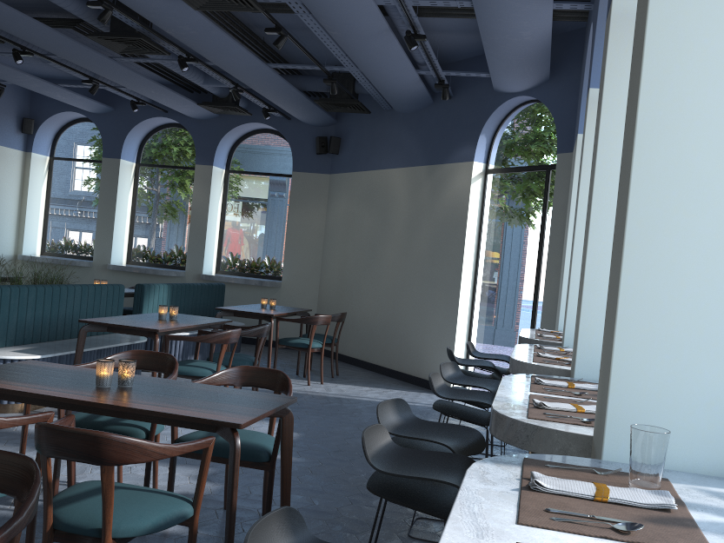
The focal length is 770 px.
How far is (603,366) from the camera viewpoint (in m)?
2.04

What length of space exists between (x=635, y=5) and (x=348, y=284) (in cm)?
772

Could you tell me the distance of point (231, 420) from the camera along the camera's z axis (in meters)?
3.02

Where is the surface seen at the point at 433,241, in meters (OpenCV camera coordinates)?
(0.86, -0.37, 9.26)

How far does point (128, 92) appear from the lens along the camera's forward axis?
11514 millimetres

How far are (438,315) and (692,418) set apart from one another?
23.8 ft

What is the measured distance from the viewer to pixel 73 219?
13.1m

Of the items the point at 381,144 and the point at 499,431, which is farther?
the point at 381,144

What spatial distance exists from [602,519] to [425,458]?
1.39 metres

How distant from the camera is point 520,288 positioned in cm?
824

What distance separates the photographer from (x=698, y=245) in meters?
1.82

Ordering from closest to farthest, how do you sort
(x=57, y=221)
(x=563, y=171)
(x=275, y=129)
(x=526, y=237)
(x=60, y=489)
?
(x=60, y=489)
(x=563, y=171)
(x=526, y=237)
(x=275, y=129)
(x=57, y=221)

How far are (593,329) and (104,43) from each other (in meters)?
6.33

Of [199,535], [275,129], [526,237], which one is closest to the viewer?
[199,535]

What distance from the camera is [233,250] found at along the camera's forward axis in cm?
1241

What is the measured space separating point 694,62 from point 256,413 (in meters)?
2.14

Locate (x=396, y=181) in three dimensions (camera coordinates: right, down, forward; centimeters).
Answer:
(45, -117, 1002)

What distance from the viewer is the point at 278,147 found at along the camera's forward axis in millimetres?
12256

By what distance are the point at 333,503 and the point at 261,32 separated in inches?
235

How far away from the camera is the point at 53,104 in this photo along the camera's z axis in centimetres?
1261

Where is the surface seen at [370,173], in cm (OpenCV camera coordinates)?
(12, -135, 1058)

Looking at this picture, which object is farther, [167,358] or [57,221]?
[57,221]

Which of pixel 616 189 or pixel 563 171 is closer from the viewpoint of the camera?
pixel 616 189
